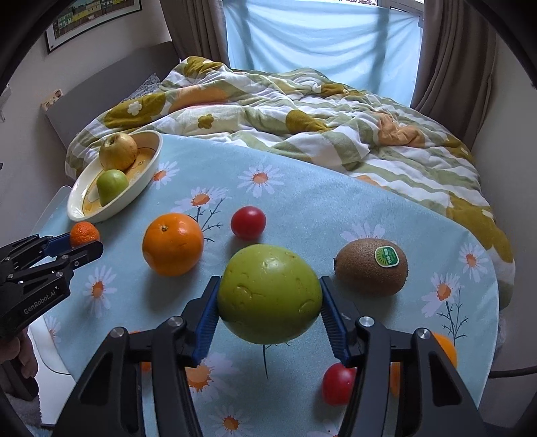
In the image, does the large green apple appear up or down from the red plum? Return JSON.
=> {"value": "down"}
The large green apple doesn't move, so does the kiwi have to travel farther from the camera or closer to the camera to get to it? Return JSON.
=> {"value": "closer"}
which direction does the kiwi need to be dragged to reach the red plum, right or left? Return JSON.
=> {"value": "left"}
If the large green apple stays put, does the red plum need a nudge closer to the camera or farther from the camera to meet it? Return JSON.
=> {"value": "closer"}
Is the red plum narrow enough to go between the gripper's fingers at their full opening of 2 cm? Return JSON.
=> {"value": false}
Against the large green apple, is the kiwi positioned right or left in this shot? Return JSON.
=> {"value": "right"}
